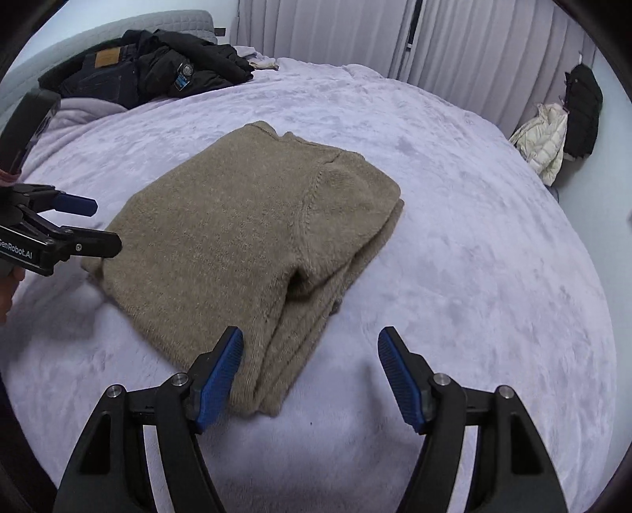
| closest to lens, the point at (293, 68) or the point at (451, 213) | The point at (451, 213) |
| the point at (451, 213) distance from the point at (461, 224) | 1.9 cm |
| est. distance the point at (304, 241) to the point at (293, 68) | 118.6 cm |
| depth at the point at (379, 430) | 11.0 cm |
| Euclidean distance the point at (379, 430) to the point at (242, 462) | 7.7 cm |
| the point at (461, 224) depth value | 24.5 cm |
